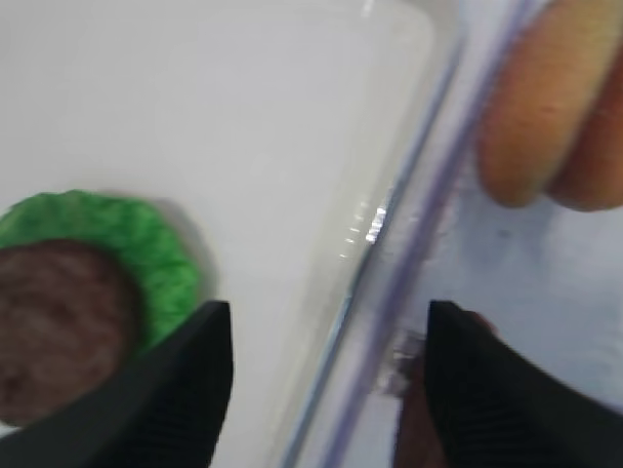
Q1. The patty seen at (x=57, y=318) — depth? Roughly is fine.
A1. The depth of the patty seen at (x=57, y=318) is 235 millimetres.

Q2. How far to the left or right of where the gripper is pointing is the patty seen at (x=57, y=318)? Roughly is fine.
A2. To line the gripper up with the patty seen at (x=57, y=318), it needs to move 126 millimetres to the left.

